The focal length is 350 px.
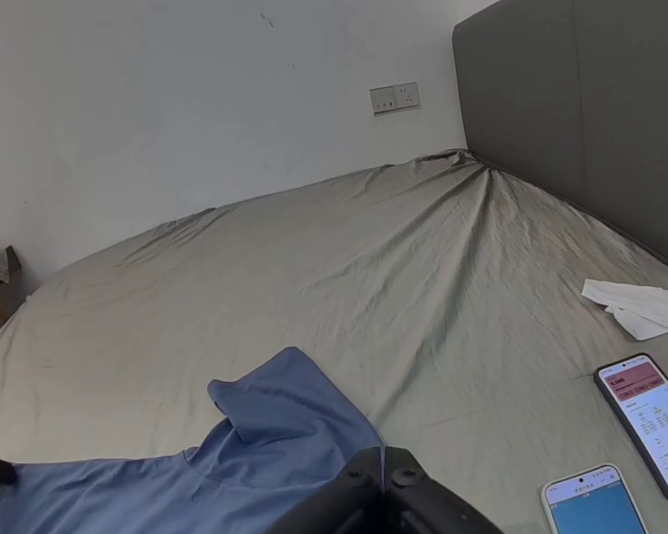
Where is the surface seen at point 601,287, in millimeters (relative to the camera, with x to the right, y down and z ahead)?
(353, 21, 376)

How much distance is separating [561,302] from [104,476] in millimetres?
635

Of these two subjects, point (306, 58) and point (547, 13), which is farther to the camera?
point (306, 58)

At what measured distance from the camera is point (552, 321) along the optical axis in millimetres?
373

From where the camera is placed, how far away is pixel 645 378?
24.9 cm

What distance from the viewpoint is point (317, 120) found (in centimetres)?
123.8

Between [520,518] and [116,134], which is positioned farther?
[116,134]

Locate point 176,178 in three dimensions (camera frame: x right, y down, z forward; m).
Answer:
(-0.635, -0.358, 1.316)

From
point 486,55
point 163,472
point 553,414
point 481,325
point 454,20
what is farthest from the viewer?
point 454,20

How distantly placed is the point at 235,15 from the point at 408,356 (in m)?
1.300

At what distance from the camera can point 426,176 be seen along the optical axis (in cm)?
106.2

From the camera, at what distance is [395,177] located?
1126 mm

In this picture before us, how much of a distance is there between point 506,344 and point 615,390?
0.451 ft

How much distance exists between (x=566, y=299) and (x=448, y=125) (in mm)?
1029

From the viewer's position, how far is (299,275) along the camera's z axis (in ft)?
2.141

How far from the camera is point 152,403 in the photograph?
0.436 meters

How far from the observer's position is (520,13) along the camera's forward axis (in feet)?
1.931

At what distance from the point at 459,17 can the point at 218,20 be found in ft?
2.858

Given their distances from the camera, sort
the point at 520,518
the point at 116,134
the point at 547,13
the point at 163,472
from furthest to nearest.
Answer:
the point at 116,134 > the point at 547,13 > the point at 163,472 > the point at 520,518

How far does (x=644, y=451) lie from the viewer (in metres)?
0.191

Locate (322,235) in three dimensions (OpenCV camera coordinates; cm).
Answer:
(-2.6, -7.3, 80.9)

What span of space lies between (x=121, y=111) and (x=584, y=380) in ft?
5.299
